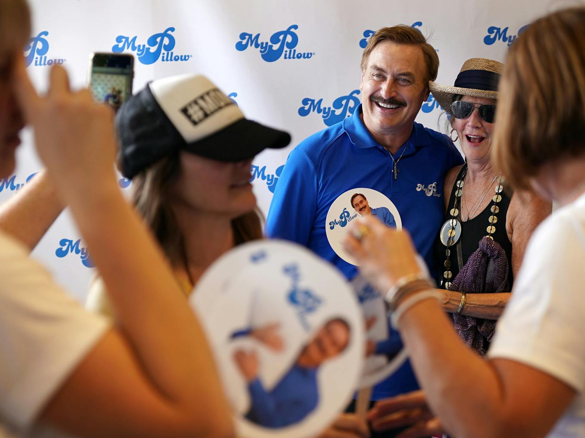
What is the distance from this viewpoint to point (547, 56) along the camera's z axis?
86cm

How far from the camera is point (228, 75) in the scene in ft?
10.0

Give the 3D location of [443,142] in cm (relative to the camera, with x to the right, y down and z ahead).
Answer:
(57, -29, 234)

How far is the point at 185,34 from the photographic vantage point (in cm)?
306

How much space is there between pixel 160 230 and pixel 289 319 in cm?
51

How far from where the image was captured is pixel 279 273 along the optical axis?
80cm

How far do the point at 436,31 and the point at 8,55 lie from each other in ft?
8.27

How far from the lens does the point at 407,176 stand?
217cm

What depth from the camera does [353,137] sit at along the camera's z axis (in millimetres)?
2250

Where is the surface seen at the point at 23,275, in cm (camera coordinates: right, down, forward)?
(-24, 5, 56)

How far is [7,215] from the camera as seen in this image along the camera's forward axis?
1031 mm

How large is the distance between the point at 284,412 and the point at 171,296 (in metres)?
0.27

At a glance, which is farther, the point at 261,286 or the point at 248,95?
the point at 248,95

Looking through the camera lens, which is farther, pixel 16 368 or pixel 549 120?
pixel 549 120

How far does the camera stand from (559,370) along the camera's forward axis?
0.77 meters

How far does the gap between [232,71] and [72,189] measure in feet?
8.35

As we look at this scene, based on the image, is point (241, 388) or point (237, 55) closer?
point (241, 388)

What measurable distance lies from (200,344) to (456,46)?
99.9 inches

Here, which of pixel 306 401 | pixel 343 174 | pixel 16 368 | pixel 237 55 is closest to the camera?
pixel 16 368

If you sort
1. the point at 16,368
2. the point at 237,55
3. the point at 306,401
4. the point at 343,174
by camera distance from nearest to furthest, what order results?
the point at 16,368 < the point at 306,401 < the point at 343,174 < the point at 237,55

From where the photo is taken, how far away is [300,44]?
9.80ft

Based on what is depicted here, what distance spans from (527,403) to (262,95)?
246 cm

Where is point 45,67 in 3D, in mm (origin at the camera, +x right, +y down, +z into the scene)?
(-1268, -777, 3196)
